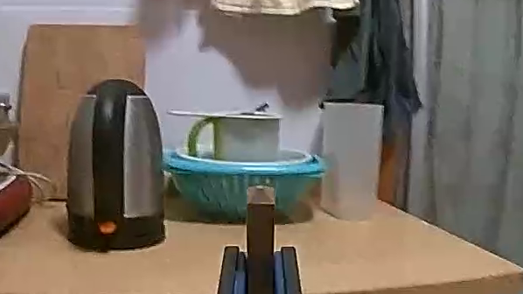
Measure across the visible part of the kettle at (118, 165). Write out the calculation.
True span ≈ 13.7 cm
Endpoints: (66, 165), (163, 165)
Span in the image = 163 − 66 = 97 px
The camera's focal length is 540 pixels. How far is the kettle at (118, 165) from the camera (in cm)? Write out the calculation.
Distance from the camera = focal length × true span ÷ span in the image = 540 × 13.7 ÷ 97 = 76.3 cm
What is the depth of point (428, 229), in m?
0.876
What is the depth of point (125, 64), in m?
1.057
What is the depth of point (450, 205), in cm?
157.7
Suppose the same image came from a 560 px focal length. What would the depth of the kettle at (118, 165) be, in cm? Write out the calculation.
Distance from the camera = focal length × true span ÷ span in the image = 560 × 13.7 ÷ 97 = 79.1 cm
